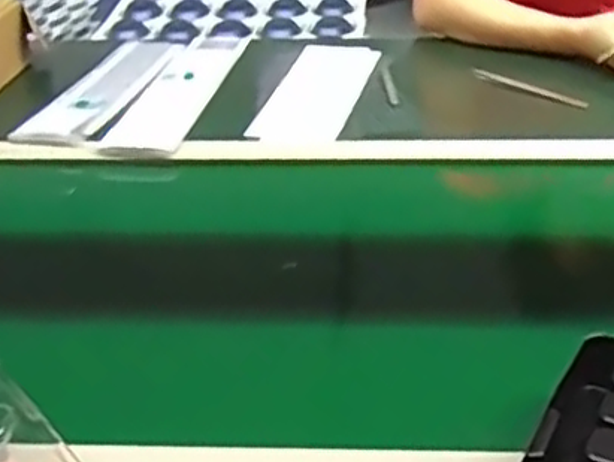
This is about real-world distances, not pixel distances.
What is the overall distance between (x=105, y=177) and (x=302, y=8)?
35.00 inches

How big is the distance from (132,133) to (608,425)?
2.072 feet

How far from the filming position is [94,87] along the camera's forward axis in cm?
106.5

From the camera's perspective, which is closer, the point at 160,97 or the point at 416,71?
the point at 160,97

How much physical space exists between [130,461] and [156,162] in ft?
1.406

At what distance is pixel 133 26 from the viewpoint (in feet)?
5.454

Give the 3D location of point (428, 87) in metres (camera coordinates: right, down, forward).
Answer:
(0.165, -0.196, 1.198)

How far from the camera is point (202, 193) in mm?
898

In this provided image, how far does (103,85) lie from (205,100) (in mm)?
134

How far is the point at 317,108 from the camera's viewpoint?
0.996m

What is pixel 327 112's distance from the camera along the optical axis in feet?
3.232

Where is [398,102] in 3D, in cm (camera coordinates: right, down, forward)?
(10.4, -14.6, 99.9)

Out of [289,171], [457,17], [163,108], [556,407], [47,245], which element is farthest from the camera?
[457,17]

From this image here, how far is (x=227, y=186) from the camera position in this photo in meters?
0.901

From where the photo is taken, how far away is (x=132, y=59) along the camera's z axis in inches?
45.42

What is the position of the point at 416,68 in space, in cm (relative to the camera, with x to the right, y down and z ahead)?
(14.9, -22.2, 119.8)

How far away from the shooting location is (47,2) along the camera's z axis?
1669 millimetres

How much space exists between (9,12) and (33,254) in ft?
1.422

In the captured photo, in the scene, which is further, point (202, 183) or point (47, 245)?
point (202, 183)

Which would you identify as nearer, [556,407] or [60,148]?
[556,407]

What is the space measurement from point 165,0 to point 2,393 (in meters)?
1.343

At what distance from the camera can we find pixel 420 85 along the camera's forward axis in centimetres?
120.1

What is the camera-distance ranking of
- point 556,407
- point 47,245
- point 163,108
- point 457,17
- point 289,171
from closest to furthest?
1. point 556,407
2. point 47,245
3. point 289,171
4. point 163,108
5. point 457,17
